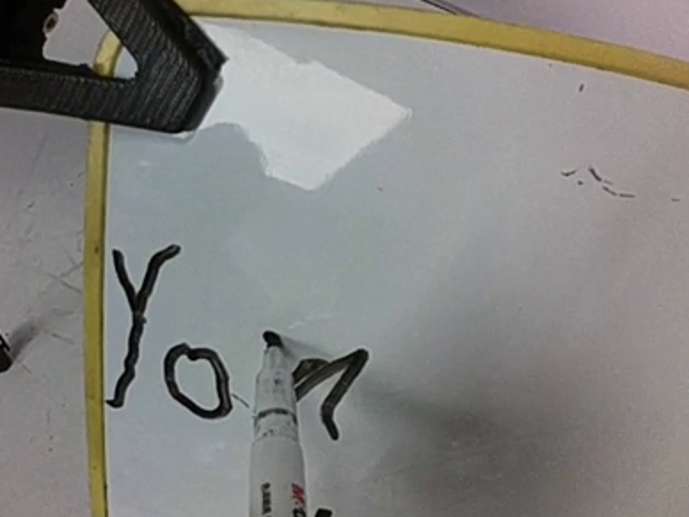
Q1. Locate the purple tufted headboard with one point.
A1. no purple tufted headboard in this image

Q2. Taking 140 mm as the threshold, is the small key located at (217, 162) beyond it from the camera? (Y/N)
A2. can't see any small key

Q3. Guess how far the board located at (521, 212) is from the lens. Report lengths in millimetres. Leave out the unit.
A3. 115

